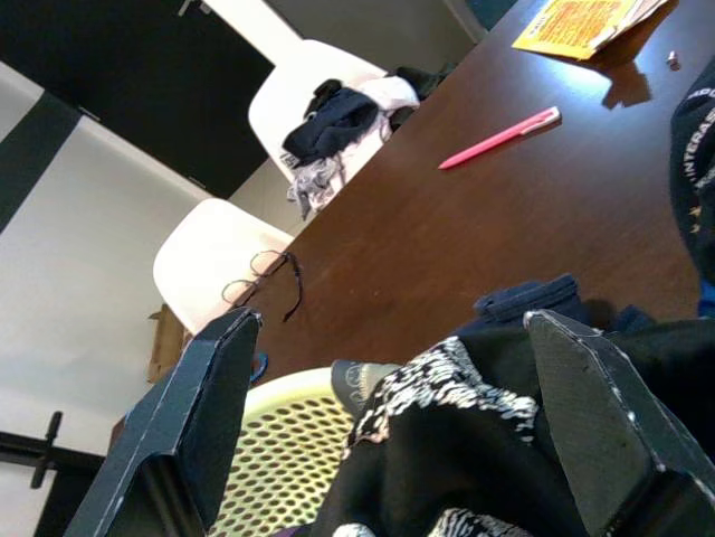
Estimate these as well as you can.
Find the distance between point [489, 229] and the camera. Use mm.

That's 401 millimetres.

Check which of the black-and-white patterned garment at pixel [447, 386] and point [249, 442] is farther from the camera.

Looks like point [249, 442].

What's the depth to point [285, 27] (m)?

It's 1.50 metres away.

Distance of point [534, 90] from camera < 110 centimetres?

yes

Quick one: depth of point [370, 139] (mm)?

Around 858 millimetres.

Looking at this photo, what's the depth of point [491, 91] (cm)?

49 centimetres.

